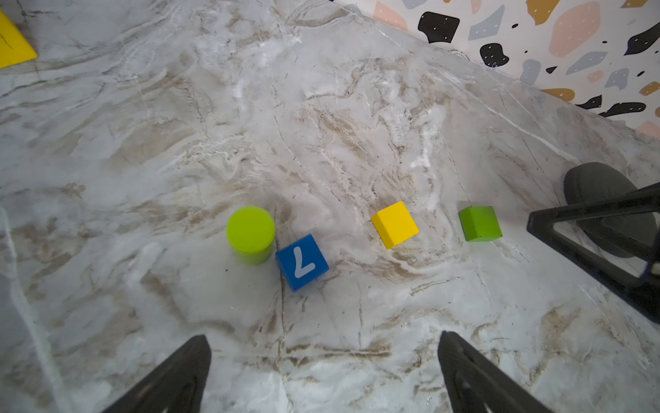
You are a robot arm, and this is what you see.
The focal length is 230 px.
Input: To pass between the lime cylinder seen at [251, 225] and the yellow cube seen at [393, 221] without going around either, which side of the lime cylinder seen at [251, 225] should the fingers skim past, right or left?
Output: right
Input: After releasing the lime cylinder seen at [251, 225], which way in the camera image should the wrist move to get to the yellow cube seen at [393, 221], right or left?
Output: right
